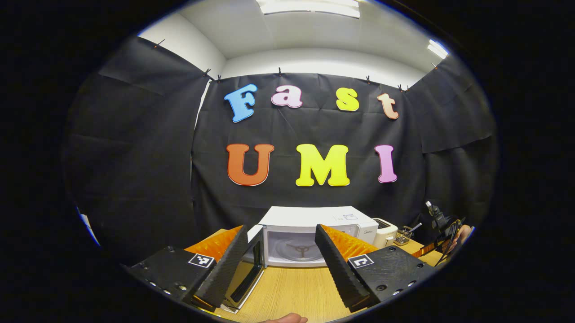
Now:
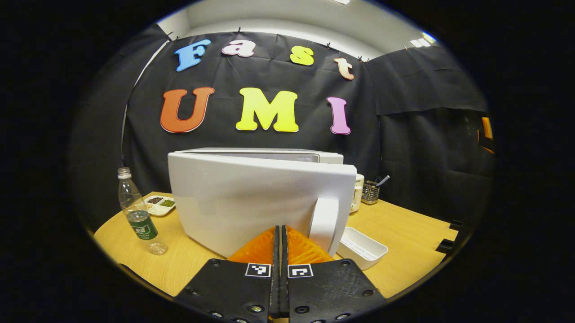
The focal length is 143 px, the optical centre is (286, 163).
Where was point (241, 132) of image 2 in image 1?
[300, 187]
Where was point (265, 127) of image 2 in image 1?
[320, 183]
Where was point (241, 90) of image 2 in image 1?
[297, 147]
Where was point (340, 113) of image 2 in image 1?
[387, 161]
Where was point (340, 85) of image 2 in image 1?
[386, 128]
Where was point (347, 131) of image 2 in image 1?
[394, 178]
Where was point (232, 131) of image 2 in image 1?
[292, 186]
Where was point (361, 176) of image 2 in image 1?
[394, 229]
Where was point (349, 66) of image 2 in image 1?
[392, 102]
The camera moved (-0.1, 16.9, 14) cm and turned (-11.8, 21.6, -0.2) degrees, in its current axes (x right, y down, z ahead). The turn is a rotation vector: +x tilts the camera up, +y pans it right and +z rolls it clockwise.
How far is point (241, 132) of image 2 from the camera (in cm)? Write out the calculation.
Match in image 1: (300, 187)
Lens distortion: too large to triangulate
Depth by eye ≈ 70.3 cm
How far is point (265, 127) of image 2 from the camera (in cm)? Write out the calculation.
Match in image 1: (320, 183)
Lens distortion: too large to triangulate
Depth by eye ≈ 74.1 cm
